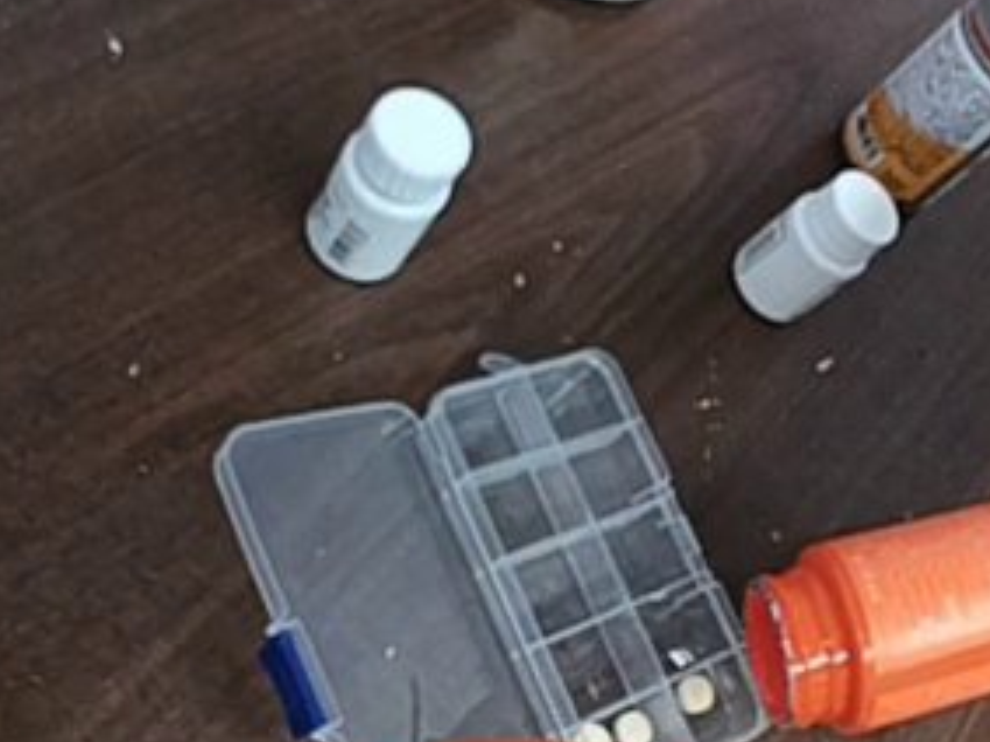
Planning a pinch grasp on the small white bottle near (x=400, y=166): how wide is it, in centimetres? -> 3.1 cm
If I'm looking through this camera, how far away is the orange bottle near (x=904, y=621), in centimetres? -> 27.7 cm
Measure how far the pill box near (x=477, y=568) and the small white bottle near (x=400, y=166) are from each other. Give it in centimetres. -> 11.1 cm
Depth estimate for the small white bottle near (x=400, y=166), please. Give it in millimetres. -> 312 mm
